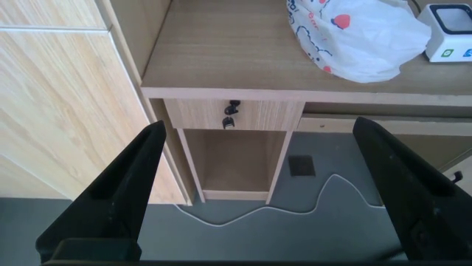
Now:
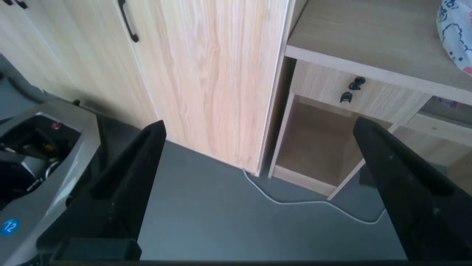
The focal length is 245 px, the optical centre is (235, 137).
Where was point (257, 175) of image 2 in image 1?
[190, 204]
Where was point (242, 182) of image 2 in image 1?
[178, 218]
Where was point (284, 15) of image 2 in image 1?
[118, 59]
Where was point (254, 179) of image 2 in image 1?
[189, 210]
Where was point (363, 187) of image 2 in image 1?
[294, 178]
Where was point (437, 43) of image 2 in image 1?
[297, 44]
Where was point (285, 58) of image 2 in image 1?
[150, 99]
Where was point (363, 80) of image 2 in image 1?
[237, 102]
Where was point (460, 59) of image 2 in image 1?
[318, 59]
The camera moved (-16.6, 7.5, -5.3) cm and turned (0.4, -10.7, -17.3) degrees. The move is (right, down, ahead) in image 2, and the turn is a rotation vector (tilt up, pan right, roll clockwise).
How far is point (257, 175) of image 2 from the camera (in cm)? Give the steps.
Same point in image 1: (190, 204)
Lens distortion: small
With the camera's turn undone = (190, 204) rotated by (-0.4, 10.7, 17.3) degrees = (218, 195)
Shift in x = 218 − 257 = -39 px
Pixels from centre = 218 − 235 = -17 px
Depth = (focal length × move right − pixels from centre × move ahead) ÷ shift = (245 × (-16.6) − (-17) × (-5.3)) ÷ (-39) = (-4067 − 90.1) ÷ (-39) = -4157.1 ÷ (-39) = 106.6 cm
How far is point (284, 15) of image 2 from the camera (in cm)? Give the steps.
Same point in image 1: (118, 59)
Lens distortion: small
With the camera's turn undone = (118, 59) rotated by (-0.4, 10.7, 17.3) degrees = (195, 43)
Shift in x = 195 − 284 = -89 px
Pixels from centre = 195 − 235 = -40 px
Depth = (focal length × move right − pixels from centre × move ahead) ÷ shift = (245 × (-16.6) − (-40) × (-5.3)) ÷ (-89) = (-4067 − 212) ÷ (-89) = -4279 ÷ (-89) = 48.1 cm
